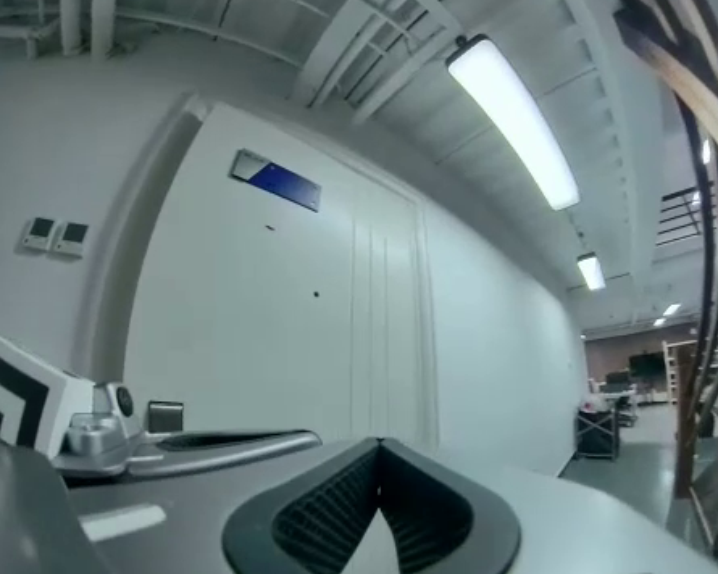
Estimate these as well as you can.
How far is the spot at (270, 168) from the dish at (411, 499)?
This photo doesn't show any dish.
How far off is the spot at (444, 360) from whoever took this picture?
94.6 cm.
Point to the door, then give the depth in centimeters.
(263, 320), 58.2 cm
